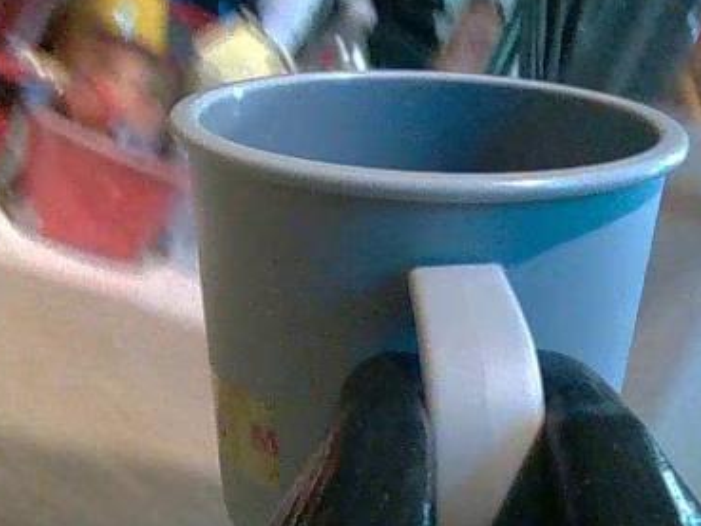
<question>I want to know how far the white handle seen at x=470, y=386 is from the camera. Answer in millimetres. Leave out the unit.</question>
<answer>73</answer>
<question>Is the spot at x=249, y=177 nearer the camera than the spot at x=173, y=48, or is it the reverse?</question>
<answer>spot at x=249, y=177</answer>
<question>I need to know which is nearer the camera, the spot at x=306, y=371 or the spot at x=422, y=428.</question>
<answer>spot at x=422, y=428</answer>
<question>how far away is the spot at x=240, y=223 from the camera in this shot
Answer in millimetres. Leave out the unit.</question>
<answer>108</answer>
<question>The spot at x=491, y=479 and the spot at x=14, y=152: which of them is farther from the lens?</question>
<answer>spot at x=14, y=152</answer>
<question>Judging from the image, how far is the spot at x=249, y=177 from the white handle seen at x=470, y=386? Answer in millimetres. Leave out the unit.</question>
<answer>45</answer>
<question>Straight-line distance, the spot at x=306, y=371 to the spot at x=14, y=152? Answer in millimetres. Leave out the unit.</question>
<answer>517</answer>
